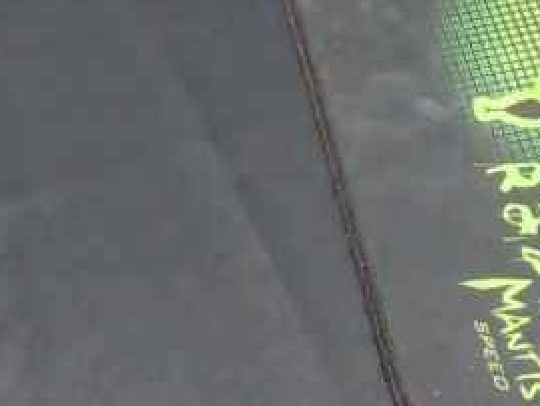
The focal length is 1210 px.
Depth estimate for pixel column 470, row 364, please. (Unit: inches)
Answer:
The camera is 14.6 inches from pixel column 470, row 364.
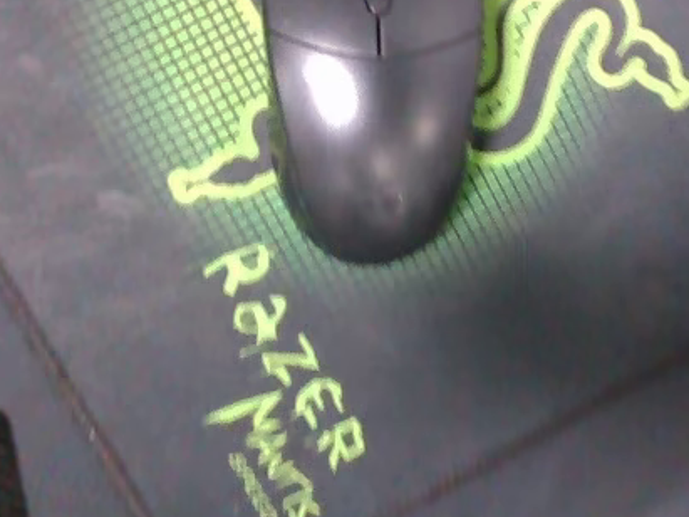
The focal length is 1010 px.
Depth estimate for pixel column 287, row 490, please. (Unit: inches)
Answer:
The camera is 11.7 inches from pixel column 287, row 490.
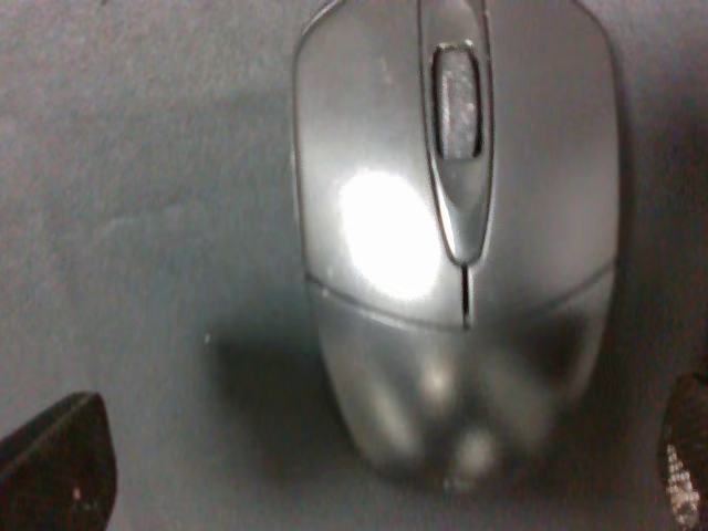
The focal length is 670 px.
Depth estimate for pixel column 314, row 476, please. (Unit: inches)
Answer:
The camera is 7.1 inches from pixel column 314, row 476.
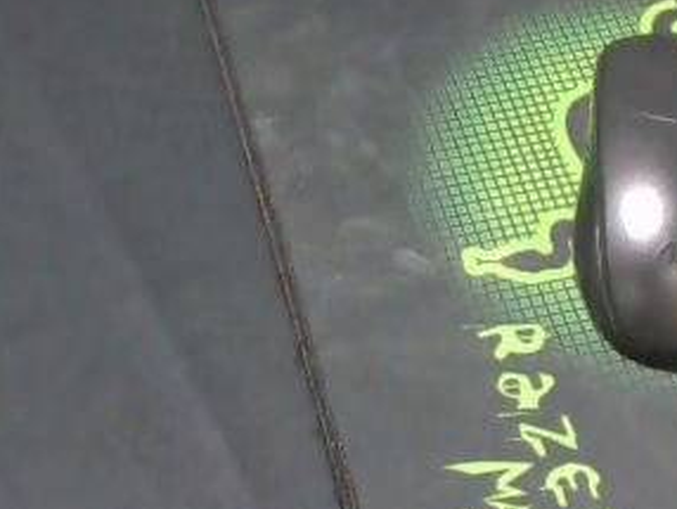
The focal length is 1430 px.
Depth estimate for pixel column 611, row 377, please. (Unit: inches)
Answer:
The camera is 15.8 inches from pixel column 611, row 377.
